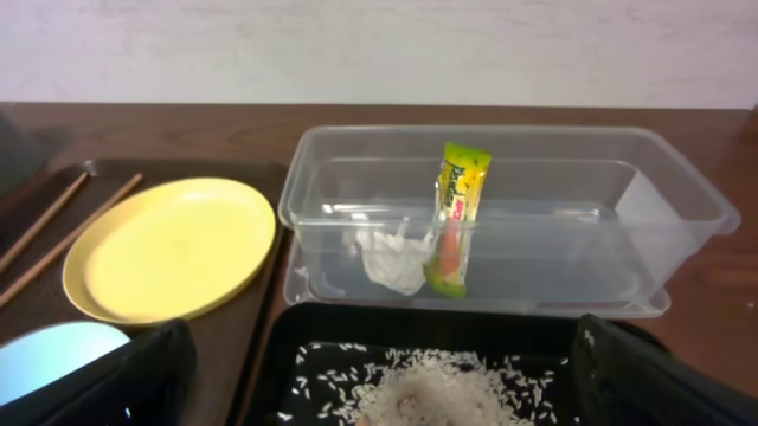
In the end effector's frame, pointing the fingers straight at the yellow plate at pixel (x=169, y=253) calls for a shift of 7.9 inches to the left and 4.7 inches down.
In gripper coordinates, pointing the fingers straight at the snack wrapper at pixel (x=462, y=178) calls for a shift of 3.0 inches to the right and 1.7 inches down.
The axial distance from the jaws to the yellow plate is 9.6 inches.
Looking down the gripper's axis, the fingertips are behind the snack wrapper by 9.9 inches.
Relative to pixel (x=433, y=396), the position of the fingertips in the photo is higher.
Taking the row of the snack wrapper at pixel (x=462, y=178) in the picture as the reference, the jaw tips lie below it.
